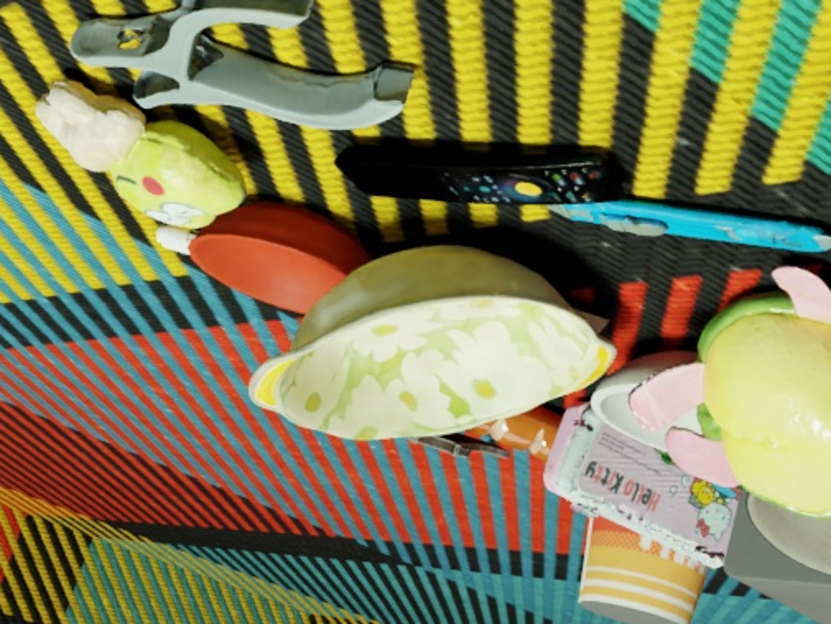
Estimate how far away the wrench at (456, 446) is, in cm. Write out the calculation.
Edge pixels: (422, 436), (506, 458)
Real size across the line of sight: about 6.9 cm
Size in the image = sqrt((506 - 422)^2 + (458 - 436)^2) = 87 px
Focal length: about 1510 px
Distance from the camera = focal length * real size / size in the image = 1510 * 6.9 / 87 = 119.8 cm
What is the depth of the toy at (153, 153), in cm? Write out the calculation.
Edge pixels: (59, 81), (219, 215)
Real size across the line of sight: about 11.3 cm
Size in the image = sqrt((219 - 59)^2 + (215 - 81)^2) = 209 px
Distance from the camera = focal length * real size / size in the image = 1510 * 11.3 / 209 = 81.6 cm
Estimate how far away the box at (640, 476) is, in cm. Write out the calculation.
Edge pixels: (554, 442), (728, 543)
Real size across the line of sight: about 15.6 cm
Size in the image = sqrt((728 - 554)^2 + (543 - 442)^2) = 201 px
Distance from the camera = focal length * real size / size in the image = 1510 * 15.6 / 201 = 117.2 cm
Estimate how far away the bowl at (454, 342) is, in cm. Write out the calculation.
Edge pixels: (250, 398), (568, 305)
Real size across the line of sight: about 19.6 cm
Size in the image = sqrt((568 - 250)^2 + (398 - 305)^2) = 331 px
Distance from the camera = focal length * real size / size in the image = 1510 * 19.6 / 331 = 89.4 cm
